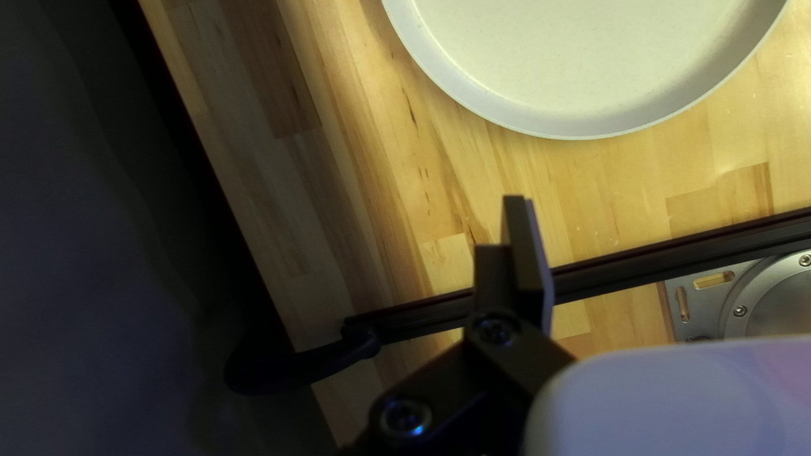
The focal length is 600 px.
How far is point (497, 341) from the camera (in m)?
0.102
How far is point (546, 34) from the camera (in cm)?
36.6
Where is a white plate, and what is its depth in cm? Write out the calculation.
Pixel: (578, 7)
Edges: (391, 23), (775, 23)
Span in the image = 775 - 391 = 384 px
True span ≈ 22.5 cm
Depth = focal length * true span / span in the image = 600 * 22.5 / 384 = 35.2 cm
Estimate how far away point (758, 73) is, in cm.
37.4
